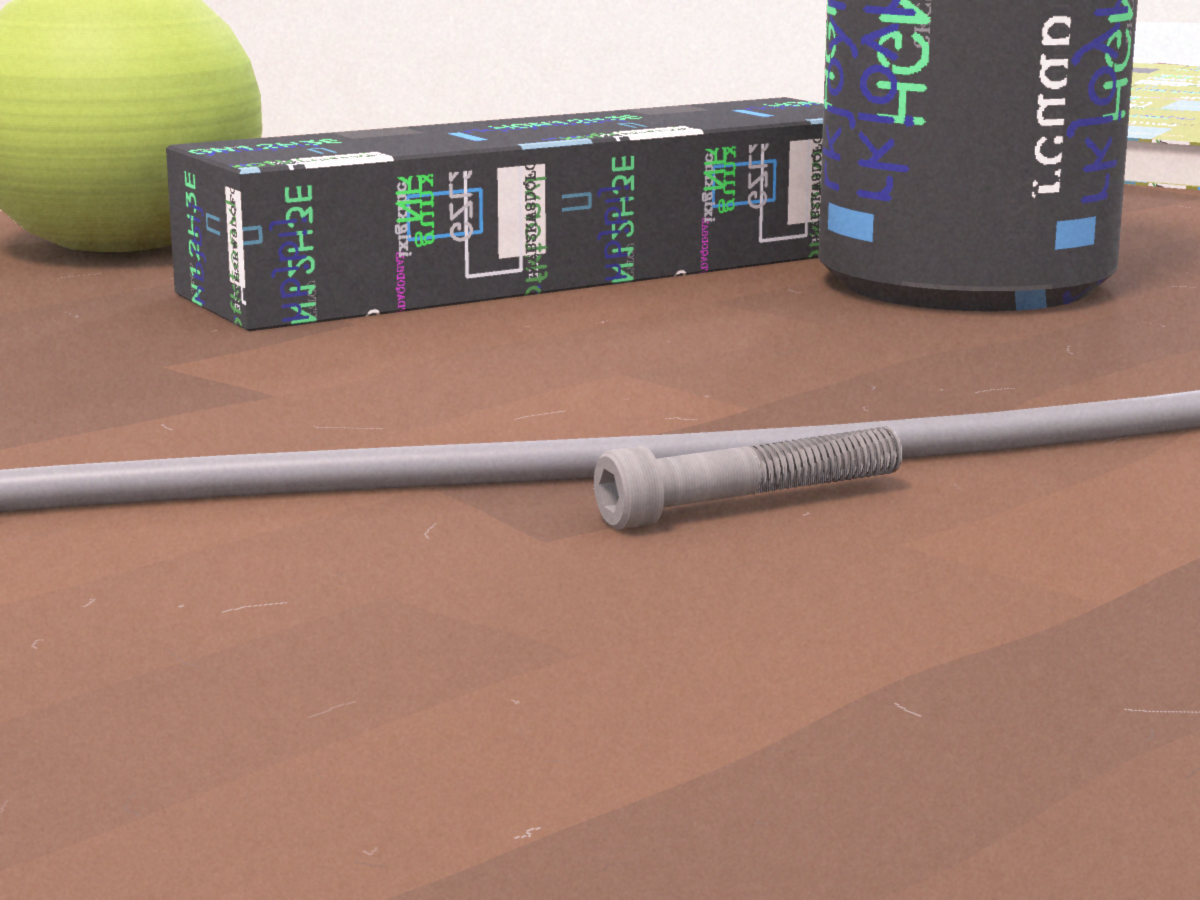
the bolt at pixel [735, 472] depth value: 32 centimetres
the spot at [8, 49] depth: 49 centimetres
proximity winner the spot at [267, 129] vs the box at pixel [490, 208]: The box at pixel [490, 208]
the bolt at pixel [735, 472] → the box at pixel [490, 208] length: 16 centimetres
camera distance the spot at [357, 128] minus the spot at [335, 303]: 259 centimetres
viewer distance to the spot at [975, 277]: 45 centimetres
